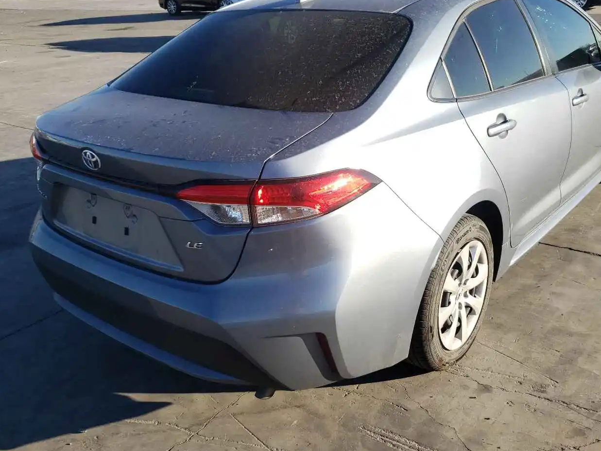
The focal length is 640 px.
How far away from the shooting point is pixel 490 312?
11.7 ft

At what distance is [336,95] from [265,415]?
1.43 metres

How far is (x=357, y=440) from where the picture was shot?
266 cm

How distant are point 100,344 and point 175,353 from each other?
1103 millimetres

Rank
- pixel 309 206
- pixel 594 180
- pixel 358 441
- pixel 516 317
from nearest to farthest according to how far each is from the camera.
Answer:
pixel 309 206, pixel 358 441, pixel 516 317, pixel 594 180

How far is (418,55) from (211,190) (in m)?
1.17

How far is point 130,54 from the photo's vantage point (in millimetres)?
14125

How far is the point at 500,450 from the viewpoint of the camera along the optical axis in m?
2.57

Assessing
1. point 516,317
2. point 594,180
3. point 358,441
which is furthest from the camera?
point 594,180

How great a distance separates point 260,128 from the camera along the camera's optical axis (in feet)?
7.90

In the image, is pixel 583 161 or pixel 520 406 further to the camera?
pixel 583 161

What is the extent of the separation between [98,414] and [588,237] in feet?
11.0

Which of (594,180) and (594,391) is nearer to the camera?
(594,391)

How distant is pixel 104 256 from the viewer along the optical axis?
2607mm

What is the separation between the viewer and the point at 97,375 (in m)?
3.14

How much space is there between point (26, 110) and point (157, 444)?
7449 millimetres

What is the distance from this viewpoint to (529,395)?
2869 mm

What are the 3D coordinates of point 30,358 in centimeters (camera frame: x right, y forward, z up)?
(-138, 329, -68)

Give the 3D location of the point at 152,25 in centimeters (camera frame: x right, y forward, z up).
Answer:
(-489, 2115, 661)

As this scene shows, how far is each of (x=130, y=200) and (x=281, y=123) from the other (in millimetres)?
634

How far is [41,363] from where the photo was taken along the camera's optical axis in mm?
3248

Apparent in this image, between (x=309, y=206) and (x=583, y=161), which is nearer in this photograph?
(x=309, y=206)

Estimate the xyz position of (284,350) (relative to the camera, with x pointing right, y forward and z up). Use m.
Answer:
(-0.06, 2.30, -0.45)
